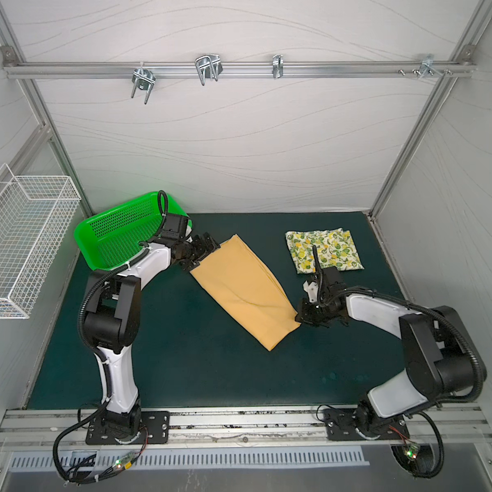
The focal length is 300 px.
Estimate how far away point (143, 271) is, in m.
0.594
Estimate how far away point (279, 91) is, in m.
0.887
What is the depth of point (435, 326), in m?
0.519
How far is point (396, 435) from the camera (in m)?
0.738
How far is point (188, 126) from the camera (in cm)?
97.2
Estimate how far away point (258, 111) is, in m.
0.931
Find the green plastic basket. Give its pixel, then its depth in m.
(110, 239), 1.143 m
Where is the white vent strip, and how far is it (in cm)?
(287, 456), 71.7 cm
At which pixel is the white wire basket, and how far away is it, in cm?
(17, 231), 75.6 cm
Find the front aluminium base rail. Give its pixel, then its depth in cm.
(433, 430), 72.0 cm
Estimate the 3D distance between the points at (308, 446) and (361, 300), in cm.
39.8
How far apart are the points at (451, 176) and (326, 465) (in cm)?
85.4
